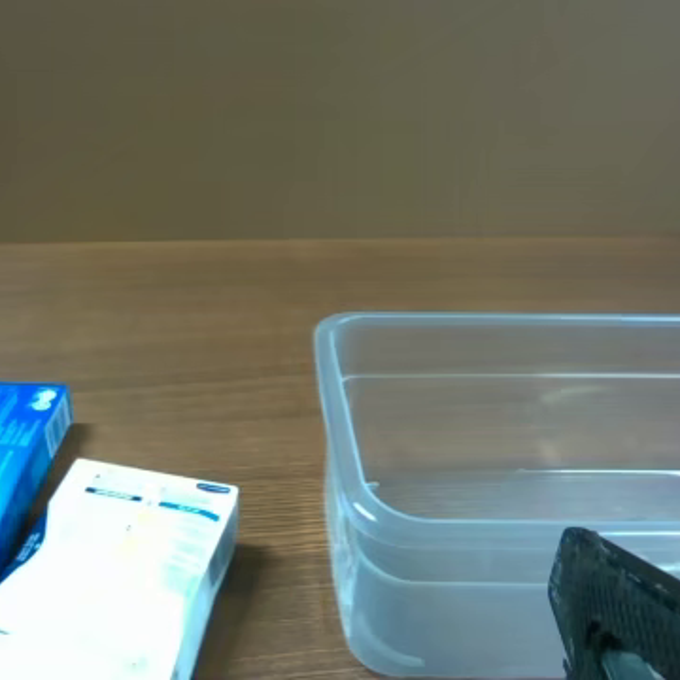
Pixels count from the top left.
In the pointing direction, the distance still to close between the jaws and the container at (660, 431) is 20.9 centimeters.
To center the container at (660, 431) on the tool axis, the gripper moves 22.0 centimeters right and 12.0 centimeters down.
